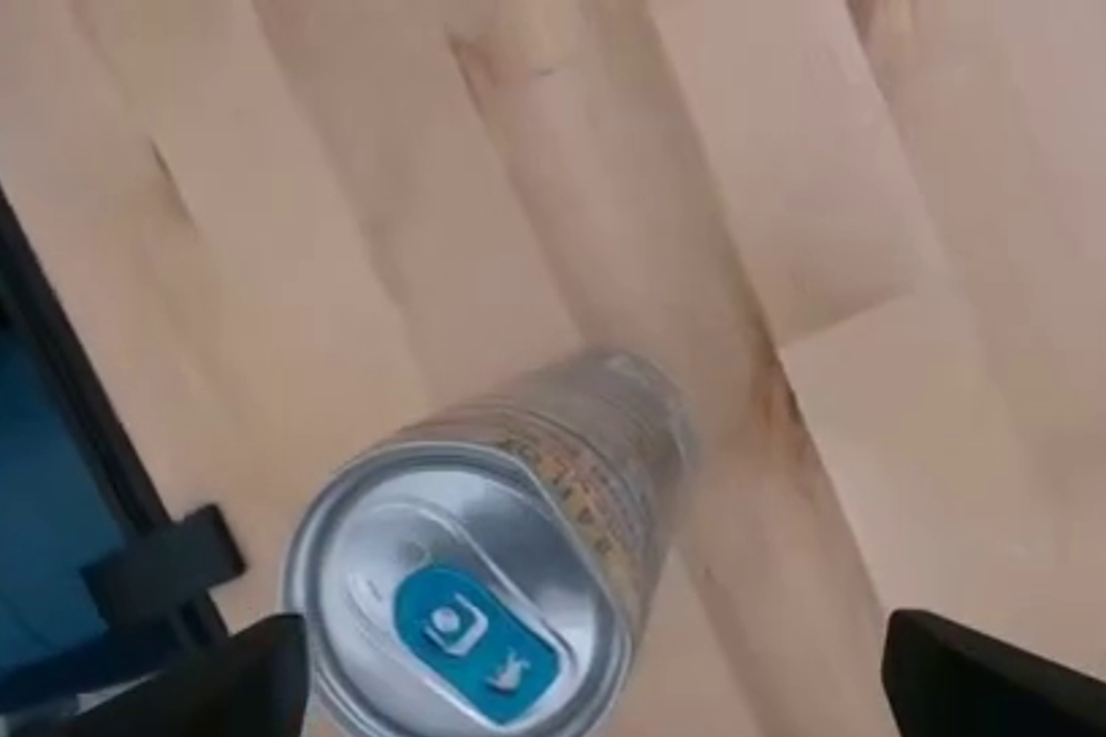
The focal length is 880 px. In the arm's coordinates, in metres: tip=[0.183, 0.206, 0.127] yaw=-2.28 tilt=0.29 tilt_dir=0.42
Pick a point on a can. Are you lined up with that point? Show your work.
Can: pixel (481, 543)
Spot straight below the gripper: (623, 615)
Gap right in the image ≈ -0.018 m
Gap up in the image ≈ 0.009 m
Image right, in the arm's axes = (cos(yaw), sin(yaw)) = (cos(-2.28), sin(-2.28)) = (-0.651, -0.759)
Image up, in the arm's axes = (-sin(yaw), cos(yaw)) = (0.759, -0.651)
Move = gap right × image right + gap up × image up = -0.018 × (-0.651, -0.759) + 0.009 × (0.759, -0.651) = (0.019, 0.008) m
Goal = tip + move = (0.183, 0.206) + (0.019, 0.008) = (0.202, 0.214) m
Distance to move = √(0.019² + 0.008²) = 0.021 m
Lined up (within 0.02 m)? 0.021 ≥ 0.02, so no
